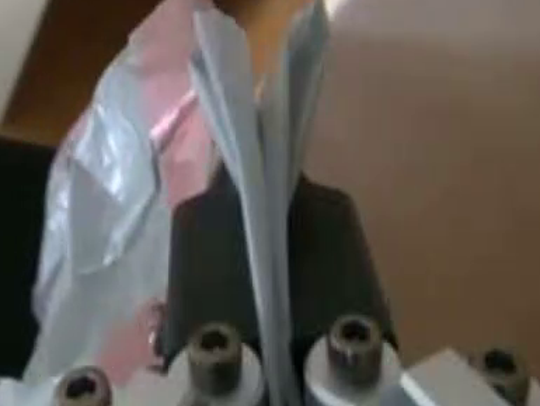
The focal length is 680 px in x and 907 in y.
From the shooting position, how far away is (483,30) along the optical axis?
0.18 metres

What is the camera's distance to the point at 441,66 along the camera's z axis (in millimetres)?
189

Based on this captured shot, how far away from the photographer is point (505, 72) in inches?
7.79

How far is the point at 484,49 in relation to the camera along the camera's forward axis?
0.619 feet
